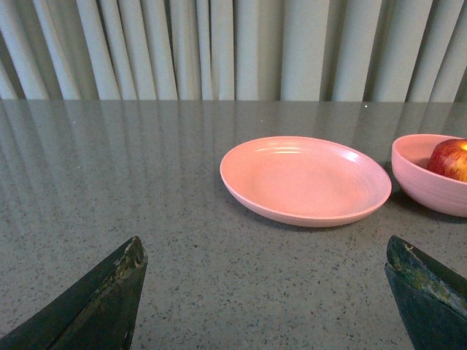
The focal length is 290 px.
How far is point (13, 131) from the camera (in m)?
0.53
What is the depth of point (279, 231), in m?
0.29
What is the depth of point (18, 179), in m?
0.38
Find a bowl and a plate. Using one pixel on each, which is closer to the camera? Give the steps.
Bowl: at (430, 192), depth ≈ 28.5 cm
Plate: at (306, 179), depth ≈ 37.0 cm
Comparison: 28.5 < 37.0
Answer: bowl
